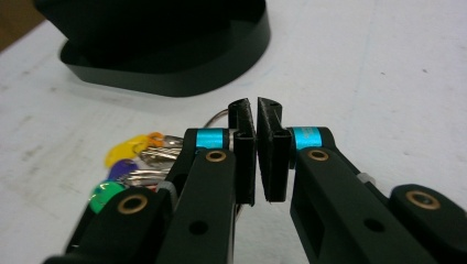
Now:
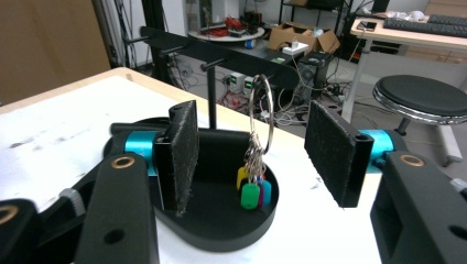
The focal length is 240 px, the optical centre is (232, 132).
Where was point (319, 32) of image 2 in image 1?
out of view
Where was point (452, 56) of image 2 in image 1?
out of view
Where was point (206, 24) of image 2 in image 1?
out of view
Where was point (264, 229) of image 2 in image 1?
[259, 45]
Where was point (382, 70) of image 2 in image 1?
out of view
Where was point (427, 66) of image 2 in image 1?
out of view
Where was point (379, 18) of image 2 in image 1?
out of view
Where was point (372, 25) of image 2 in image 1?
out of view
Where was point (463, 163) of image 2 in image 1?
out of view
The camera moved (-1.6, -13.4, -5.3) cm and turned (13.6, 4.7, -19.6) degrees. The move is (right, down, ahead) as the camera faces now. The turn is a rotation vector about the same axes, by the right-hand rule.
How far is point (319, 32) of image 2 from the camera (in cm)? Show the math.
Same point in image 1: out of view, so can't triangulate
Estimated depth: about 235.2 cm
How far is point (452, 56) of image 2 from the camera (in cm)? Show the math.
Same point in image 1: out of view, so can't triangulate
Estimated depth: about 137.0 cm
